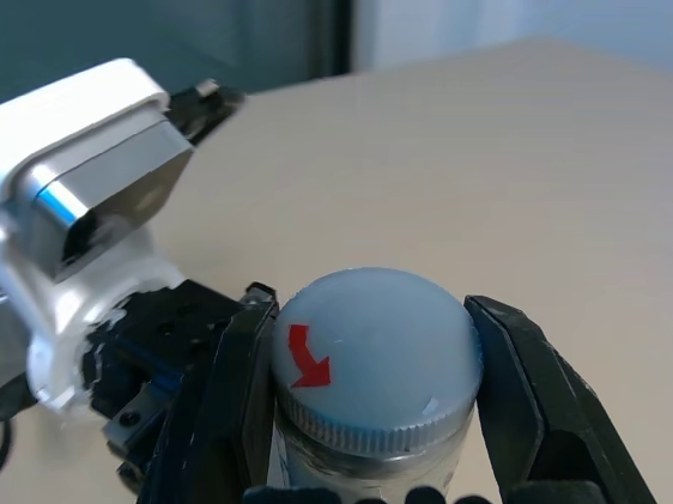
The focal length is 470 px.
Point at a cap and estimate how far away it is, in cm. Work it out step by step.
Location: (371, 353)
Opposite edges: (272, 362), (481, 362)
Size in pixels = 481 - 272 = 209 px
Actual size: about 4.8 cm
Distance from the camera = focal length * actual size / size in pixels = 470 * 4.8 / 209 = 10.8 cm
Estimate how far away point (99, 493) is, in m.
0.259
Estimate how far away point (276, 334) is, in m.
0.113
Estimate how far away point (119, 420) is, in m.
0.152
